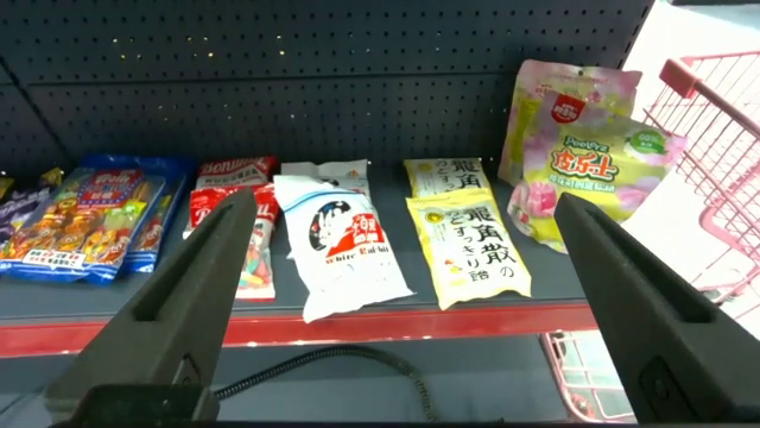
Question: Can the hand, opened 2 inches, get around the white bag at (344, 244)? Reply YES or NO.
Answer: NO

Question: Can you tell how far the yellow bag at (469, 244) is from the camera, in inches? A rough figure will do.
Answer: 20 inches

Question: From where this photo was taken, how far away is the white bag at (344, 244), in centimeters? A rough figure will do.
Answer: 47 centimeters

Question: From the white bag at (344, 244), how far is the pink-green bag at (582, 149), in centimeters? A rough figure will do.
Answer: 30 centimeters

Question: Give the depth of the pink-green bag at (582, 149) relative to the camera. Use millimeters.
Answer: 459 millimeters

